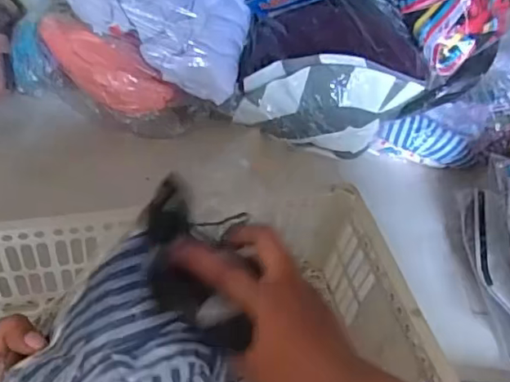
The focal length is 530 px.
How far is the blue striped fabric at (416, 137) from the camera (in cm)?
78.5
